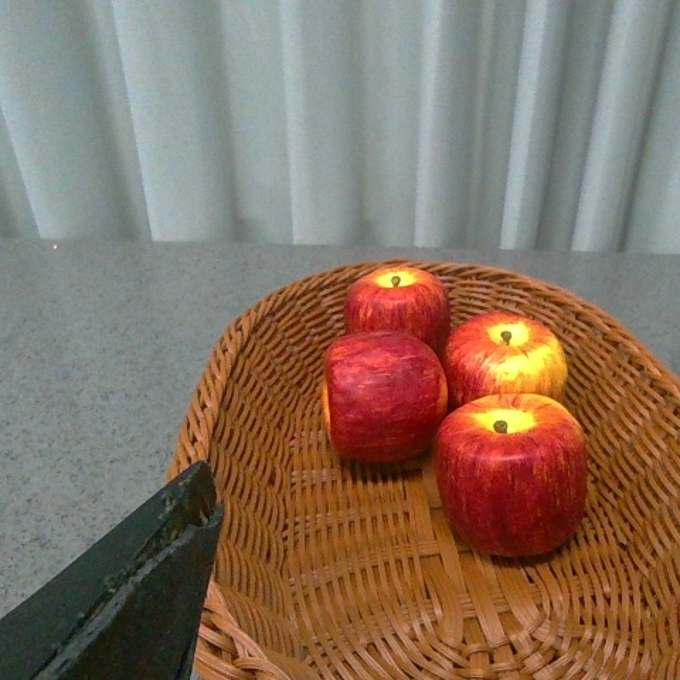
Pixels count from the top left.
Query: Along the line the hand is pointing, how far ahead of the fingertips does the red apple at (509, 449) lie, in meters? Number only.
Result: 0.102
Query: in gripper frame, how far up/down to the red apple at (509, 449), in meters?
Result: 0.082 down
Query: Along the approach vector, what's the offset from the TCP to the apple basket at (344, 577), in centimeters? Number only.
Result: 8.5
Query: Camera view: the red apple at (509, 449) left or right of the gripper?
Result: right
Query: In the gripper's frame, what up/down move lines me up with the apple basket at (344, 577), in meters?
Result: 0.139 down
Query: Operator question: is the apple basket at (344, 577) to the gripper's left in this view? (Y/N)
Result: Y
